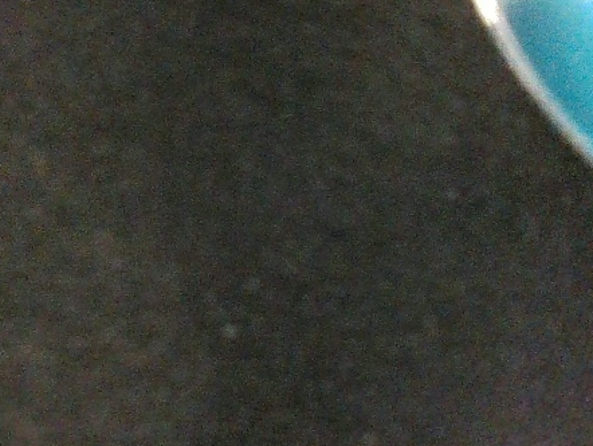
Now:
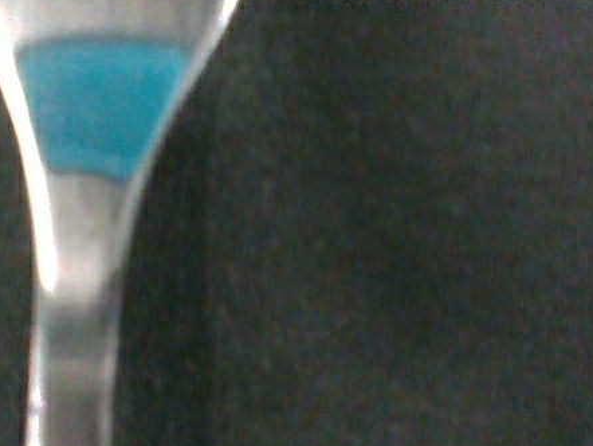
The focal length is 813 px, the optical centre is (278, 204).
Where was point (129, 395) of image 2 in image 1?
out of view
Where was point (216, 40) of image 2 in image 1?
out of view
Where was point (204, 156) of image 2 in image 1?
out of view
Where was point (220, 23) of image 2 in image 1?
out of view
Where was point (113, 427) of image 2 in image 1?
out of view
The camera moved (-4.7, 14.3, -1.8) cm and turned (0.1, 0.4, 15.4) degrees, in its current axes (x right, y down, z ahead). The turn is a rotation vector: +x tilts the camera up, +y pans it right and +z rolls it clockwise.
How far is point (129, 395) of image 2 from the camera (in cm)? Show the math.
Match in image 1: out of view, so can't triangulate
Depth by eye ≈ 6.9 cm
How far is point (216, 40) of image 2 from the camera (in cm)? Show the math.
Match in image 1: out of view, so can't triangulate
Depth by eye ≈ 6.8 cm
